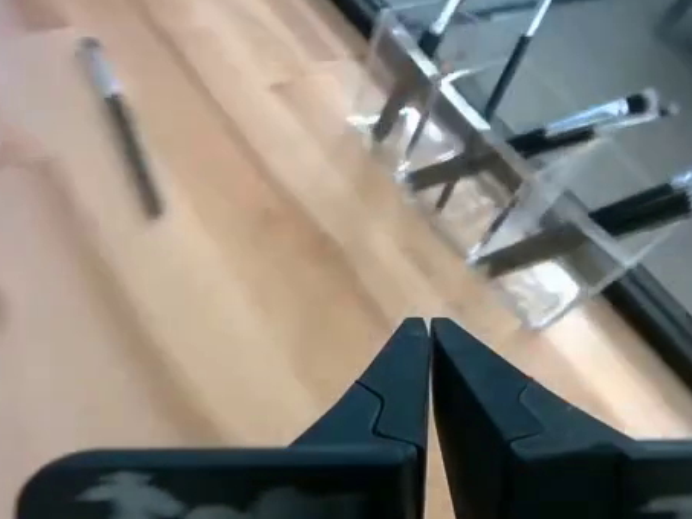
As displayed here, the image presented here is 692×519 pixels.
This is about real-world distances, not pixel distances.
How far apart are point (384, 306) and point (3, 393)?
165 mm

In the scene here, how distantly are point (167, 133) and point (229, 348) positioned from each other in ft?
0.44

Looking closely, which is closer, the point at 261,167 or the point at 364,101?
the point at 261,167

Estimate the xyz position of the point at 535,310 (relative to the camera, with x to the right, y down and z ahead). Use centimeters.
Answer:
(10.9, 2.9, 27.7)

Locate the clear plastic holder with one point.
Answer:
[504,194]

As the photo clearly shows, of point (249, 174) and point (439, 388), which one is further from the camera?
point (249, 174)

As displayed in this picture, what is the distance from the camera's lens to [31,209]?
0.813 feet

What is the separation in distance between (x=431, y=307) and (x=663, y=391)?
14.4 cm

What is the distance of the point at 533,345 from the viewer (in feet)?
0.87

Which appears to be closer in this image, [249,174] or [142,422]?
[142,422]

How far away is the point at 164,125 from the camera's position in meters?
0.29

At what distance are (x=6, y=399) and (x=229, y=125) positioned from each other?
178mm

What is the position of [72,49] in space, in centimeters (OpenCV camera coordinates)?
(-16.2, -12.5, 30.8)

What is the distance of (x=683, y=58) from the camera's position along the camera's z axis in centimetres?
227.7

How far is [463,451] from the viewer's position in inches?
3.09

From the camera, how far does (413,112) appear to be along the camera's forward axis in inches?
10.93

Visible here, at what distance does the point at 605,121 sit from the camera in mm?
245

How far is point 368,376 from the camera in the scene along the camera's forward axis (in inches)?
3.02
